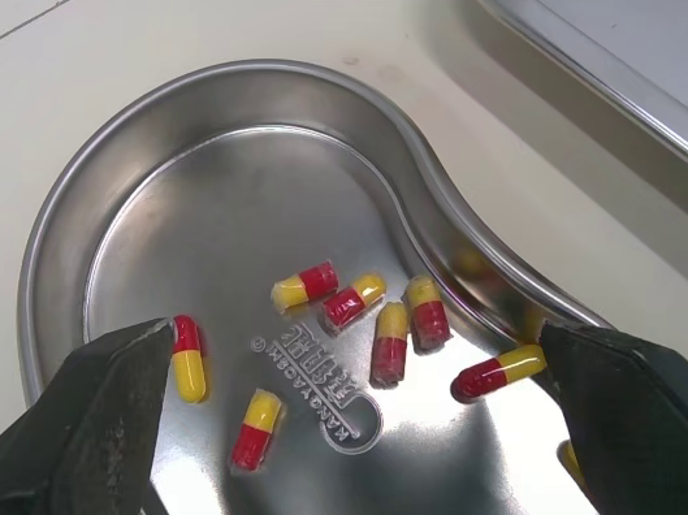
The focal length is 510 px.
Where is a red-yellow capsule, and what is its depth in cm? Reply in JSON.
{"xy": [265, 406], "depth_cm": 12.9}
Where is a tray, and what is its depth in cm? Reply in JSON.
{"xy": [251, 172], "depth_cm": 15.8}
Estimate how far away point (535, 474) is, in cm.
12.0
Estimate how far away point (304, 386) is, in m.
0.134
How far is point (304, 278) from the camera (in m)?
0.140
